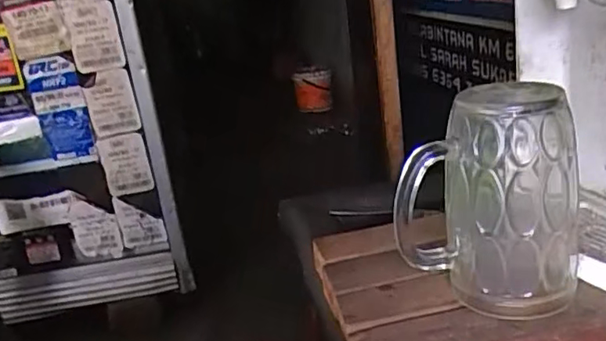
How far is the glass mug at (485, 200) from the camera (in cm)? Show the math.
Endpoints: (488, 83), (488, 316)
Real size ≈ 14.3 cm
Size in the image = 316 − 83 = 233 px
Focal length ≈ 590 px
Distance from the camera = focal length × real size ÷ size in the image = 590 × 14.3 ÷ 233 = 36.2 cm
